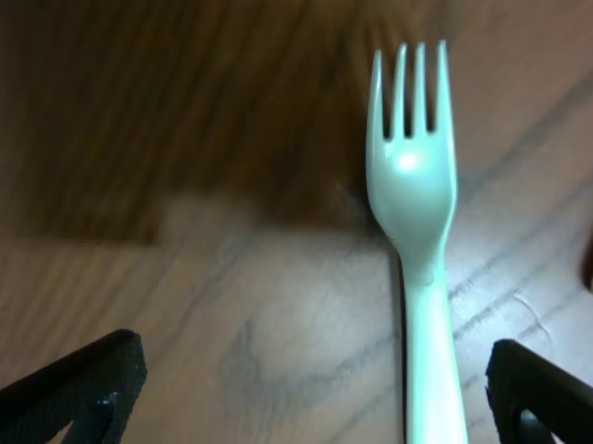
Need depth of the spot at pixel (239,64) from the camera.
11.1 cm or so.
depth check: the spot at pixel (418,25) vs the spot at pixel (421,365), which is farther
The spot at pixel (421,365) is the more distant one.
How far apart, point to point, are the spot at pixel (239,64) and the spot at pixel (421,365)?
The distance is about 10.8 cm.
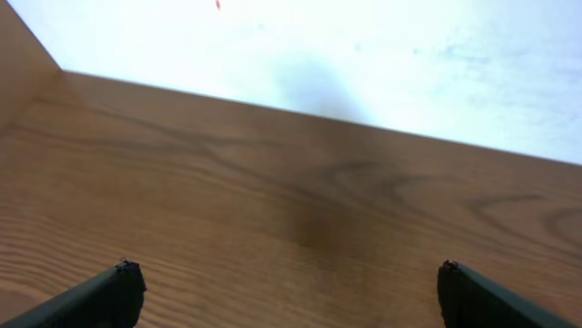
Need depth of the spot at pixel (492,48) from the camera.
33.2 cm or so.
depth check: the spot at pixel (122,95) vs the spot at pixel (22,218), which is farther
The spot at pixel (122,95) is the more distant one.
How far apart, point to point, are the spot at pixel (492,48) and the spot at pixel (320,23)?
The distance is about 18.4 cm.
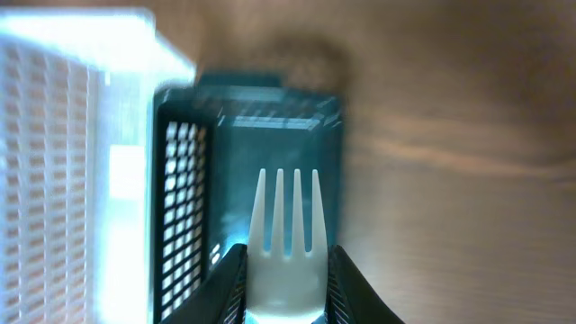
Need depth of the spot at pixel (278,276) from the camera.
8.9 cm or so.
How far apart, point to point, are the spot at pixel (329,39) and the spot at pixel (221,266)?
The distance is about 23.2 cm.
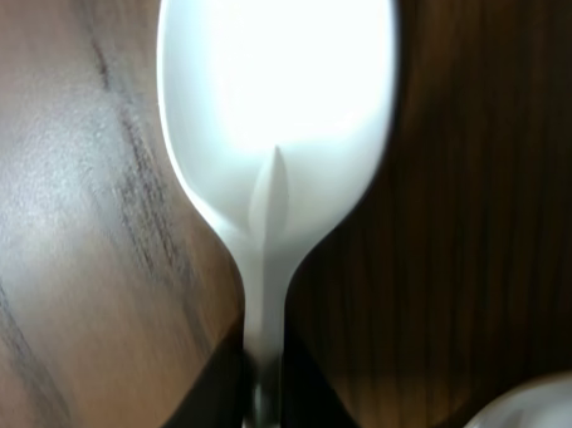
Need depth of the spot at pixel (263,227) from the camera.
8.0 cm or so.
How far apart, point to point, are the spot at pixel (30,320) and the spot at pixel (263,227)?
The distance is about 5.9 cm.
